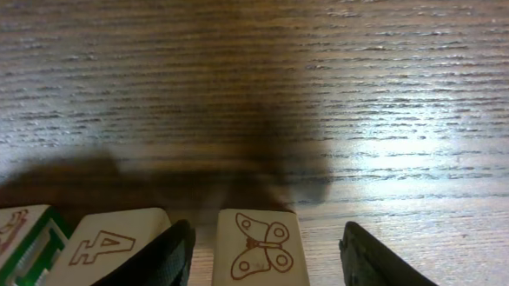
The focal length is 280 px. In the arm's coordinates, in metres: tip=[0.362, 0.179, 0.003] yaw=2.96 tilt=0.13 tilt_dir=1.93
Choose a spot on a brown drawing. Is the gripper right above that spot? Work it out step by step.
Brown drawing: at (110, 242)
Where the gripper would land: (265, 235)
Gap right in the image ≈ -0.048 m
Gap up in the image ≈ 0.003 m
Image right, in the arm's axes = (cos(yaw), sin(yaw)) = (cos(2.96), sin(2.96)) = (-0.984, 0.181)
Image up, in the arm's axes = (-sin(yaw), cos(yaw)) = (-0.181, -0.984)
Move = gap right · image right + gap up · image up = -0.048 · (-0.984, 0.181) + 0.003 · (-0.181, -0.984) = (0.047, -0.012) m
Target = tip + move = (0.362, 0.179) + (0.047, -0.012) = (0.409, 0.167) m
Length of the move = √(0.047² + (-0.012)²) = 0.049 m
Lined up (within 0.02 m)? 0.049 ≥ 0.02, so no
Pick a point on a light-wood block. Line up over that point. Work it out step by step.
Light-wood block: at (260, 256)
Where the gripper would land: (265, 235)
Gap right in the image ≈ -0.002 m
Gap up in the image ≈ 0.003 m
Image right, in the arm's axes = (cos(yaw), sin(yaw)) = (cos(2.96), sin(2.96)) = (-0.984, 0.181)
Image up, in the arm's axes = (-sin(yaw), cos(yaw)) = (-0.181, -0.984)
Move = gap right · image right + gap up · image up = -0.002 · (-0.984, 0.181) + 0.003 · (-0.181, -0.984) = (0.001, -0.003) m
Target = tip + move = (0.362, 0.179) + (0.001, -0.003) = (0.363, 0.176) m
Length of the move = √(0.001² + (-0.003)²) = 0.003 m
Lined up before moving (within 0.02 m)? 0.003 < 0.02, so yes
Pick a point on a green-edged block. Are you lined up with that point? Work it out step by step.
Green-edged block: at (29, 229)
Where the gripper would land: (265, 235)
Gap right in the image ≈ -0.072 m
Gap up in the image ≈ 0.007 m
Image right, in the arm's axes = (cos(yaw), sin(yaw)) = (cos(2.96), sin(2.96)) = (-0.984, 0.181)
Image up, in the arm's axes = (-sin(yaw), cos(yaw)) = (-0.181, -0.984)
Move = gap right · image right + gap up · image up = -0.072 · (-0.984, 0.181) + 0.007 · (-0.181, -0.984) = (0.070, -0.020) m
Target = tip + move = (0.362, 0.179) + (0.070, -0.020) = (0.432, 0.159) m
Length of the move = √(0.070² + (-0.020)²) = 0.073 m
Lined up (within 0.02 m)? 0.073 ≥ 0.02, so no
